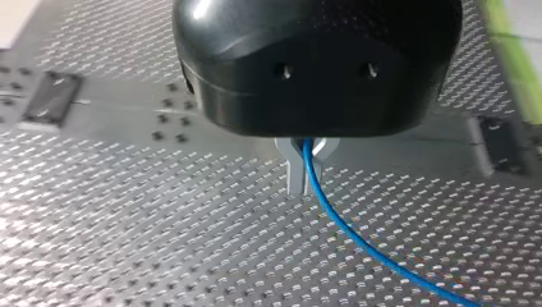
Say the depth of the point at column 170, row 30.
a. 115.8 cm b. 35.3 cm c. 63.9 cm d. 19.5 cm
c
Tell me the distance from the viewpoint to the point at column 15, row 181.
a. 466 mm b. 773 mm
a
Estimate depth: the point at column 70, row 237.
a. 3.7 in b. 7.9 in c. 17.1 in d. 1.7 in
c
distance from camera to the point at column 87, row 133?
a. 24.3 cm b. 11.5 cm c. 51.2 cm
c
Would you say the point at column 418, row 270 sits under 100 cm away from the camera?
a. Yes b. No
a
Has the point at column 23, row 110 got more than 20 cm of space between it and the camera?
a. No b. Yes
b
